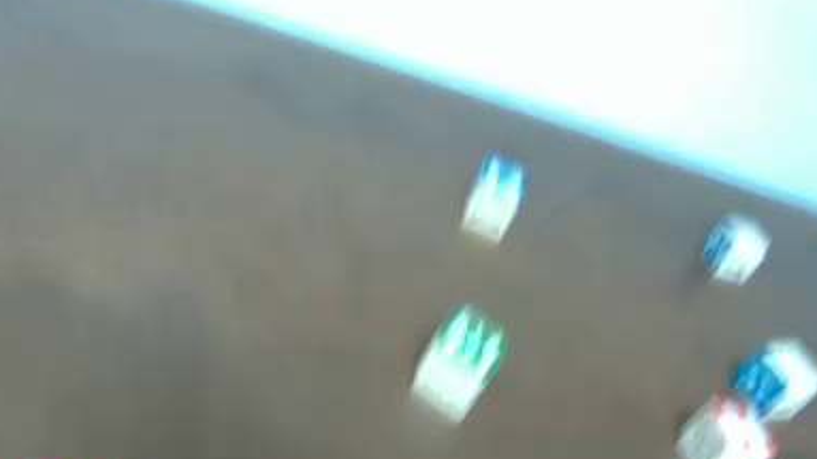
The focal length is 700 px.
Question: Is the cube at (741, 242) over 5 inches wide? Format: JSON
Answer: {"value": false}

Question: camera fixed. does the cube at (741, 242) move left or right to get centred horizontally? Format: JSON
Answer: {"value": "left"}

